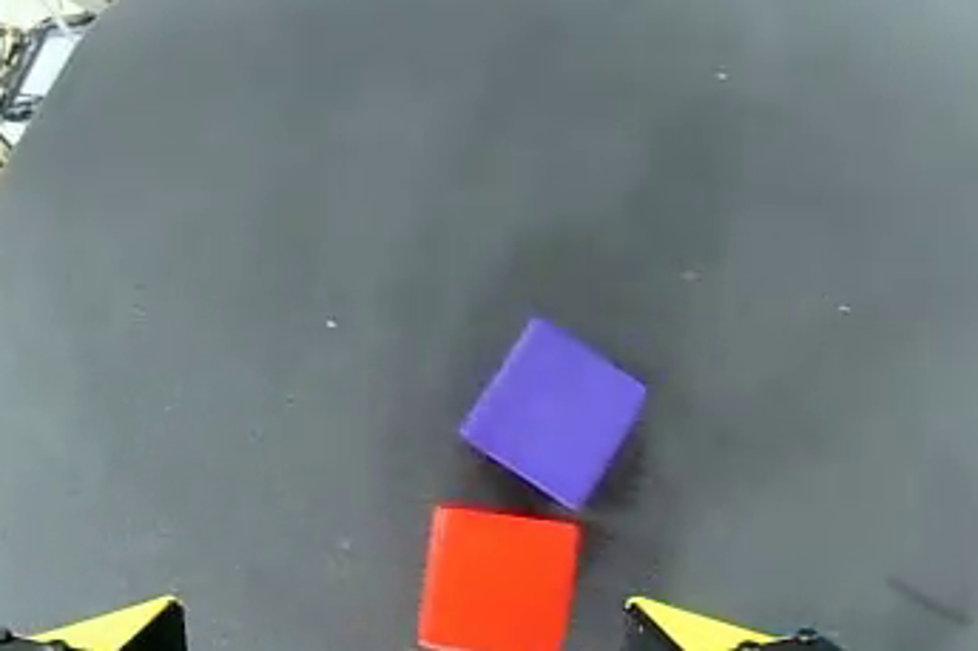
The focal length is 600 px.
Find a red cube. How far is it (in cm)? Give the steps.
Pixel: (498, 584)
Edges: (425, 576), (572, 596)
Size in pixels = sqrt((572 - 425)^2 + (596 - 576)^2) = 148 px
True size ≈ 3.0 cm
Distance from the camera = focal length * true size / size in pixels = 600 * 3.0 / 148 = 12.2 cm
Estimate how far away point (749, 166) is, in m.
0.150
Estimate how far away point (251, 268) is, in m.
0.160
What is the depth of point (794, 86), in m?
0.151
